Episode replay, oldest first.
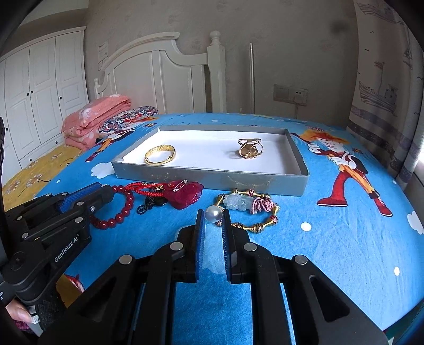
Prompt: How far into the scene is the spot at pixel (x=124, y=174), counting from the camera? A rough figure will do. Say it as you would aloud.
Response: two hundred thirty-nine millimetres

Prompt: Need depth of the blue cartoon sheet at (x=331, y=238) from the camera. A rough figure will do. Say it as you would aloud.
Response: one hundred thirty-two millimetres

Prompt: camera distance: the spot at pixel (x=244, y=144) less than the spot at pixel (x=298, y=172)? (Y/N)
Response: N

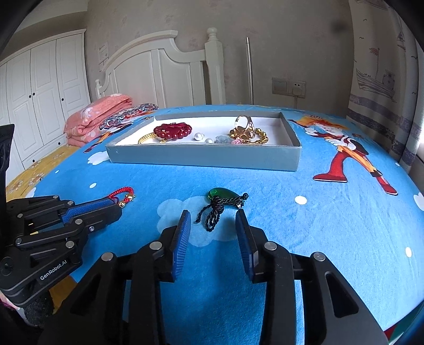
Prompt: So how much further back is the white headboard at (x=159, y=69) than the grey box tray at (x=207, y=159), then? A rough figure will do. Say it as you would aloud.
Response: seven hundred four millimetres

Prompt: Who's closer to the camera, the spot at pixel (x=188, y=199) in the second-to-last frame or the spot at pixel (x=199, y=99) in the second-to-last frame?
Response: the spot at pixel (x=188, y=199) in the second-to-last frame

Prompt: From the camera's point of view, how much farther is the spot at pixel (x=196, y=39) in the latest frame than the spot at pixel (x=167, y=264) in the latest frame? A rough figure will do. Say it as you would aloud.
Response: six hundred sixty-two millimetres

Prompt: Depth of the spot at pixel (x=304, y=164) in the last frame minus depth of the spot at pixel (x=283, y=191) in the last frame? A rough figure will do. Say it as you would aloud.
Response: thirty-eight millimetres

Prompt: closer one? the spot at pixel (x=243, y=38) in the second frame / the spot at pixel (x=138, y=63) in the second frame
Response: the spot at pixel (x=243, y=38) in the second frame

